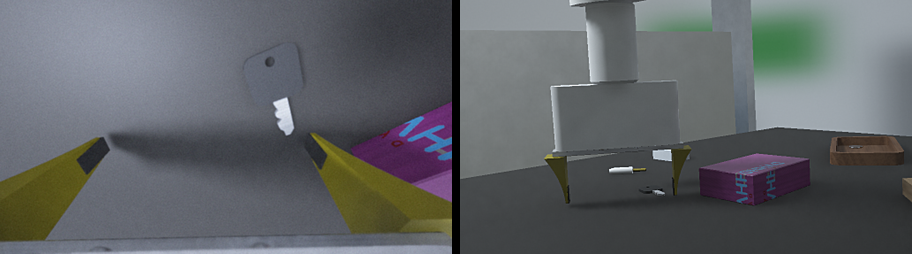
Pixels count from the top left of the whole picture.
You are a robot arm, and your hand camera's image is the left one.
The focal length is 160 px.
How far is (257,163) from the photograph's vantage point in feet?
0.320

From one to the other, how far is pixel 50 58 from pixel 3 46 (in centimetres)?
1.7

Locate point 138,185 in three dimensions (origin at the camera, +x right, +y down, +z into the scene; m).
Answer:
(-0.059, 0.039, 0.108)

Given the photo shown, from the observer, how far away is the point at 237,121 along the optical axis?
8.3cm

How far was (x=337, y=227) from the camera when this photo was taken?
0.133m

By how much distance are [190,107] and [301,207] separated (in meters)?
0.109

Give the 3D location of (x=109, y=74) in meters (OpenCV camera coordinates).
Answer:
(-0.052, -0.023, 0.071)

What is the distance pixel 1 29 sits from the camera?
0.204 ft

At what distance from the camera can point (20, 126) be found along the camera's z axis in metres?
0.084

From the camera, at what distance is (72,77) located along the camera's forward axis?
0.072 meters

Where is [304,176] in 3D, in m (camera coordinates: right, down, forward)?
(0.051, 0.032, 0.103)

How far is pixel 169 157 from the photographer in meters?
0.095

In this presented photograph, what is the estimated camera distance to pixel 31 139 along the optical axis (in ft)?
0.291

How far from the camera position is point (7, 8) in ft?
0.194
